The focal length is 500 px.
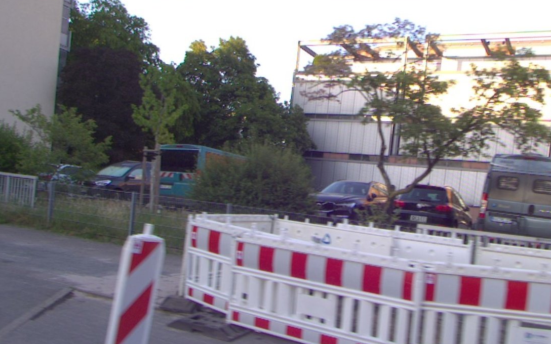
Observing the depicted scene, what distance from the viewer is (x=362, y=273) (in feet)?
14.7

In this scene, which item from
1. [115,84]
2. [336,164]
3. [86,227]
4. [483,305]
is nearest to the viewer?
[483,305]

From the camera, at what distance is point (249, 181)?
40.6ft

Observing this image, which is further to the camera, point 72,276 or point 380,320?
point 72,276

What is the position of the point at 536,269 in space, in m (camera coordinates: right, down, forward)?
(3.44, 1.23, 6.17)

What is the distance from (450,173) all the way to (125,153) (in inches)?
1081

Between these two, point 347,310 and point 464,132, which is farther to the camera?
point 464,132

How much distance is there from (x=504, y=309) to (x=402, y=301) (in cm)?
88

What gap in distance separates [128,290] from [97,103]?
101 ft

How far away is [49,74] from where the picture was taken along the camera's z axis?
112 ft

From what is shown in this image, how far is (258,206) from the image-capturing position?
37.0 ft

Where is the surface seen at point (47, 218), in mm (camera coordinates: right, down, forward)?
(-5495, 1141, 12871)

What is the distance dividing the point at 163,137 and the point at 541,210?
10089 mm

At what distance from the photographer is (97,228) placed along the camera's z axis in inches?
478

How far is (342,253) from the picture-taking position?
7.28 meters

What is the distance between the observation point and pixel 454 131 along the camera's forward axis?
9530mm

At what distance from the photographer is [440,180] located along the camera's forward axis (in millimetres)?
44335

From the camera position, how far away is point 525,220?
1136 cm

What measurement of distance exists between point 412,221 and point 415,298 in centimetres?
950

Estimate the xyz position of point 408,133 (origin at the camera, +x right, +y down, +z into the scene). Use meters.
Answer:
(2.29, -0.63, 8.45)

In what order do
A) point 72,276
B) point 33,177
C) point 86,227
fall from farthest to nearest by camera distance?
1. point 33,177
2. point 86,227
3. point 72,276

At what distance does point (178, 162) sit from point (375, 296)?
12480 mm

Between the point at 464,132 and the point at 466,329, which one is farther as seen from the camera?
the point at 464,132
